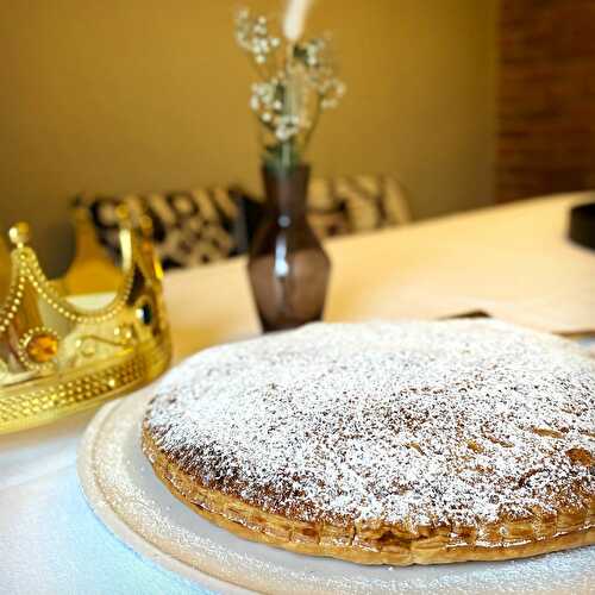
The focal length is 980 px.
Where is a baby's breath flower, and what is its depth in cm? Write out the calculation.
Location: (287, 85)
Edges: (264, 17), (302, 152)
Size in pixels = √((302 - 264)² + (152 - 17)²) = 140 px
True size ≈ 13.9 cm
Depth = focal length · true size / size in pixels = 980 · 13.9 / 140 = 97.3 cm
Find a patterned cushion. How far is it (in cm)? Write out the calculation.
Location: (176, 224)
Edges: (76, 201), (244, 231)
Size in pixels = √((244 - 76)² + (231 - 201)²) = 171 px
True size ≈ 36.3 cm
Depth = focal length · true size / size in pixels = 980 · 36.3 / 171 = 208.0 cm
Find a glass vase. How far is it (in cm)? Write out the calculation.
Location: (287, 255)
Edges: (285, 170), (289, 327)
Size in pixels = √((289 - 285)² + (327 - 170)²) = 157 px
True size ≈ 16.4 cm
Depth = focal length · true size / size in pixels = 980 · 16.4 / 157 = 102.4 cm
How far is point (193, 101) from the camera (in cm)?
225.7
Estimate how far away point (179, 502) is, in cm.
72.5
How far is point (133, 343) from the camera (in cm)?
87.5
